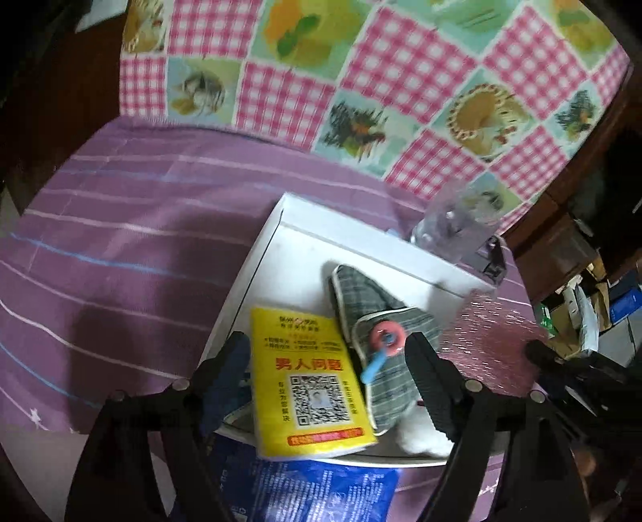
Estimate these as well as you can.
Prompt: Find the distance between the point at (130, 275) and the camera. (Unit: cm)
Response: 16.5 cm

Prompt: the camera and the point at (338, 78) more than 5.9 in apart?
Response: yep

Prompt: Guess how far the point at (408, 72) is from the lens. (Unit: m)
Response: 0.203 m

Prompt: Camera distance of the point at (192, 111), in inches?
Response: 10.8 in

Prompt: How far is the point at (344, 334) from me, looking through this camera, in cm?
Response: 16.3 cm

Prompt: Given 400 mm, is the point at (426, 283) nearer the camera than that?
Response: yep

